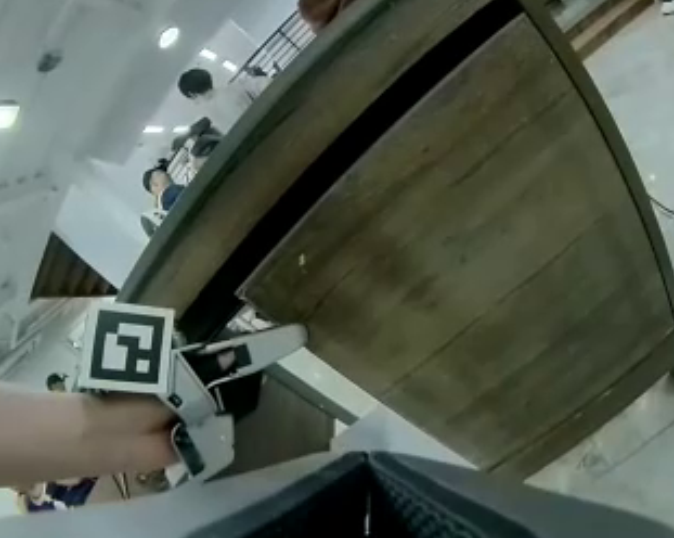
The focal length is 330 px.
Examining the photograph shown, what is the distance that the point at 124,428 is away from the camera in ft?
0.740

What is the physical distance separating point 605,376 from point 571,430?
109 mm

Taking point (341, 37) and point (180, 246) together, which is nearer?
point (341, 37)

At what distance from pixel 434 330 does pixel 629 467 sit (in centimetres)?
50.1

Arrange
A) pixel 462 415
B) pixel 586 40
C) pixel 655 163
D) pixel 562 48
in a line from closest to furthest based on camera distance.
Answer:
1. pixel 562 48
2. pixel 462 415
3. pixel 655 163
4. pixel 586 40

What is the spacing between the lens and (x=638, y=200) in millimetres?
263

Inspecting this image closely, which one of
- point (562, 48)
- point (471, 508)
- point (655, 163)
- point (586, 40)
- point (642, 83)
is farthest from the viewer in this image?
point (586, 40)

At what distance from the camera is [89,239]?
3.235m

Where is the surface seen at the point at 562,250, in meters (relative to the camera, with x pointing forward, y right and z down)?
(0.288, 0.226, -0.023)

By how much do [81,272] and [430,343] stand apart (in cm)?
499.5

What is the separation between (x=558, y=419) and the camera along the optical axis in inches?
14.90

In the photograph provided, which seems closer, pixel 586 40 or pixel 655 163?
pixel 655 163

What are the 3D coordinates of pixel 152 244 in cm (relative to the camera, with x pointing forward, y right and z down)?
(28.3, -16.7, -2.4)

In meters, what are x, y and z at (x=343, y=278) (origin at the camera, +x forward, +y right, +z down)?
(0.303, 0.006, 0.009)

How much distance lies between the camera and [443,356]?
1.103ft

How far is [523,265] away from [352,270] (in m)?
0.170

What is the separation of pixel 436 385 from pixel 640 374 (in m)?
0.329

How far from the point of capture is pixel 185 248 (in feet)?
0.946

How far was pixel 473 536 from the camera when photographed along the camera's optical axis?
54mm

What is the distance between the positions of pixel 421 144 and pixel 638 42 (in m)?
2.537

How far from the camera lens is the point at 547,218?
0.277 metres

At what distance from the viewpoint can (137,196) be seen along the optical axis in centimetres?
324.0

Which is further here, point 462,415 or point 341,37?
point 462,415
